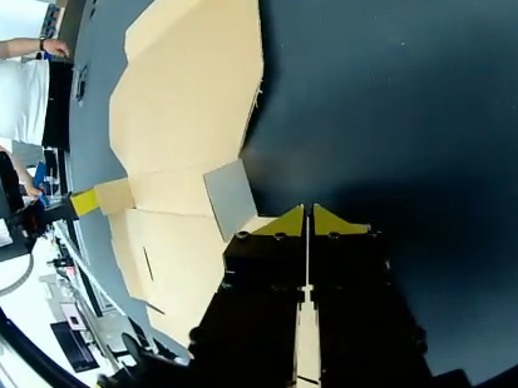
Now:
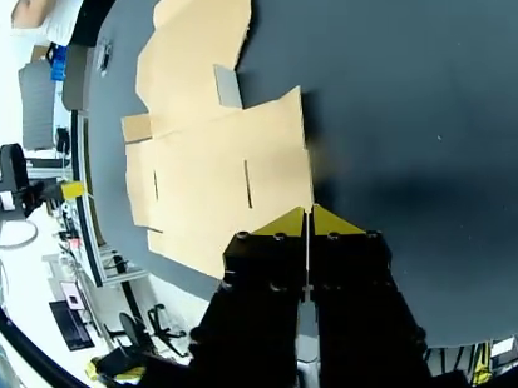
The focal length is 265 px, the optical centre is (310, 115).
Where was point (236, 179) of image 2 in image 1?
hidden
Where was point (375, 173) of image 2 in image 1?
[468, 319]
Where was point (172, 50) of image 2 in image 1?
[149, 98]
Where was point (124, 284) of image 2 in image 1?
hidden
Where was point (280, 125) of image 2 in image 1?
hidden
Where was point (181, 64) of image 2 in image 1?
[161, 122]
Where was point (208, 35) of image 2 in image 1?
[196, 87]
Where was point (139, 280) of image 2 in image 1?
hidden
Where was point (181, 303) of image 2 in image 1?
hidden
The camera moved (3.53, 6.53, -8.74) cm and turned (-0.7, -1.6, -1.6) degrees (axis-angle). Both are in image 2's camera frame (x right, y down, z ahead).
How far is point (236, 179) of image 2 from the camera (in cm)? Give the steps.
Same point in image 1: hidden, so can't triangulate
Depth by eye ≈ 23.5 cm
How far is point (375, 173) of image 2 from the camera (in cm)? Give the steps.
Same point in image 1: (468, 319)
Lens distortion: too large to triangulate
Depth by eye ≈ 17.1 cm
